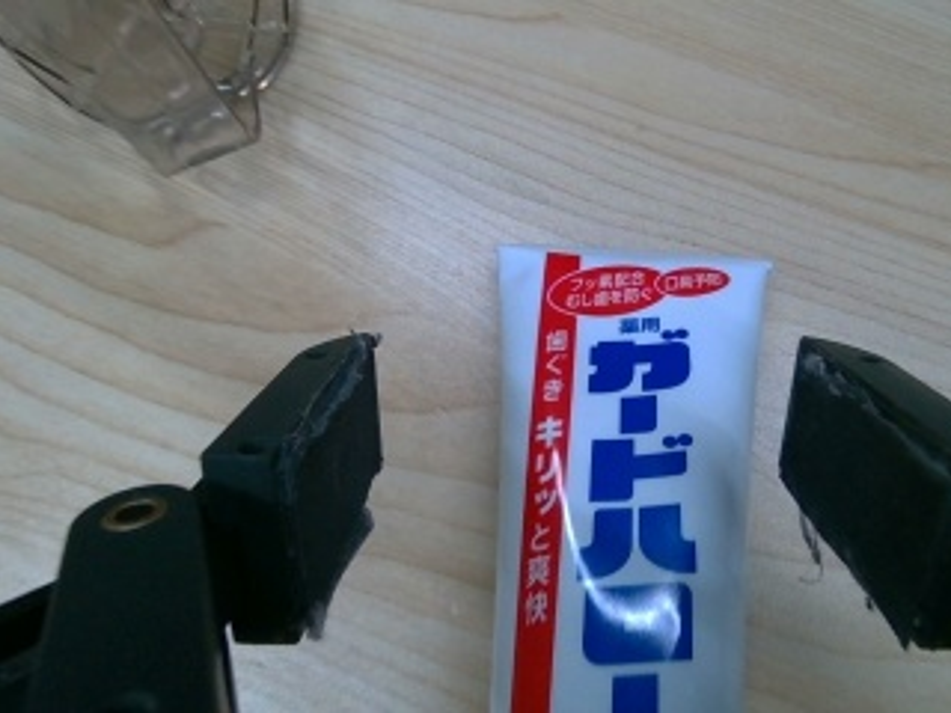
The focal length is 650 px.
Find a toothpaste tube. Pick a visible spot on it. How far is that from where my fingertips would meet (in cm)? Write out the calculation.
Where the fingertips would meet: at (579, 393), depth ≈ 11.2 cm
Toothpaste tube: at (631, 328), depth ≈ 13.1 cm
Forward = object depth - fingertip depth = 13.1 - 11.2 = 1.9 cm
Right of the fingertips ≈ 1.2 cm
Down from the fingertips ≈ -1.2 cm
Straight-line distance = √(forward² + right² + down²) = √(1.9² + 1.2² + (-1.2)²) = 2.5 cm
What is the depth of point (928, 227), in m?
0.159
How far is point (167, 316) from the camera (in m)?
0.153
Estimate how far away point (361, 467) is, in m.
0.093
